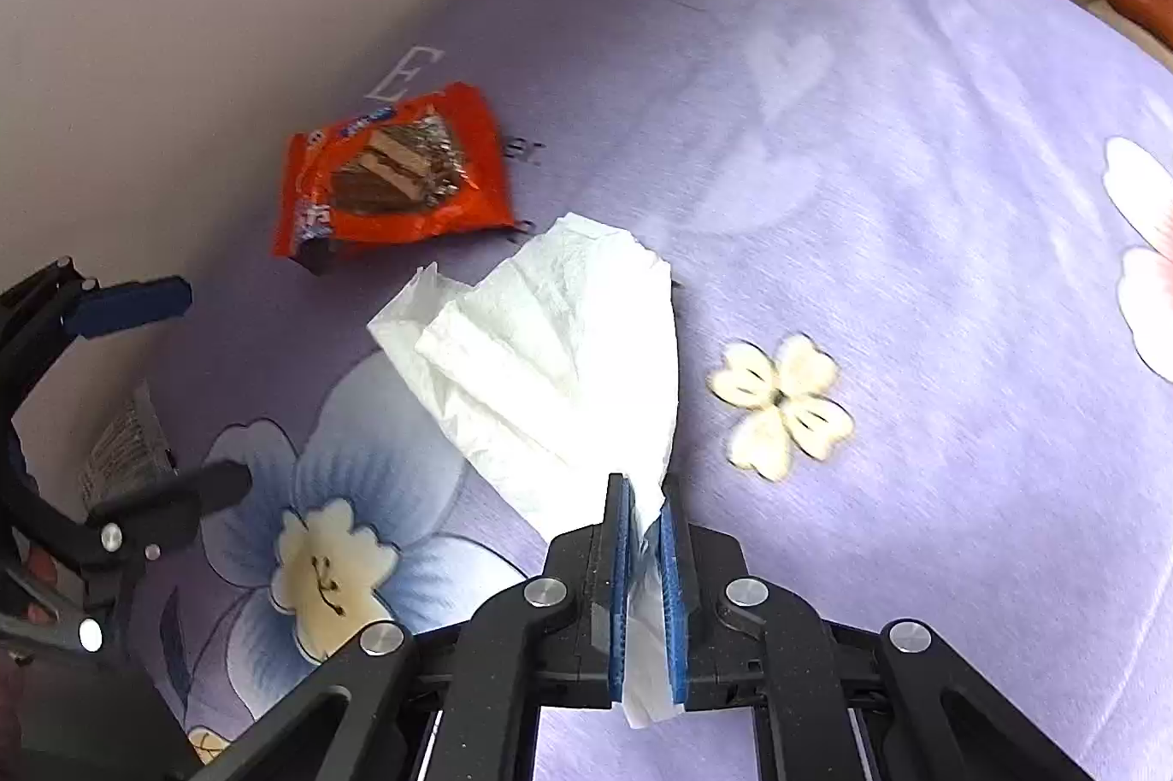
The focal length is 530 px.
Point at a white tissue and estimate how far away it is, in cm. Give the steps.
Location: (548, 370)
Edge pixels: (469, 461), (669, 289)
Span in pixels = sqrt((669 - 469)**2 + (461 - 289)**2) = 264 px
True span ~ 7.6 cm
Depth = focal length * true span / span in pixels = 530 * 7.6 / 264 = 15.3 cm
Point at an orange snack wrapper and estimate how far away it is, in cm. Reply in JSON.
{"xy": [415, 170], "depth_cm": 16.9}
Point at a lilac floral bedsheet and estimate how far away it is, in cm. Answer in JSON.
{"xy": [1066, 305], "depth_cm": 13.8}
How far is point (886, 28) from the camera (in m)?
0.184
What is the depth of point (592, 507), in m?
0.133
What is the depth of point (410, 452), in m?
0.158
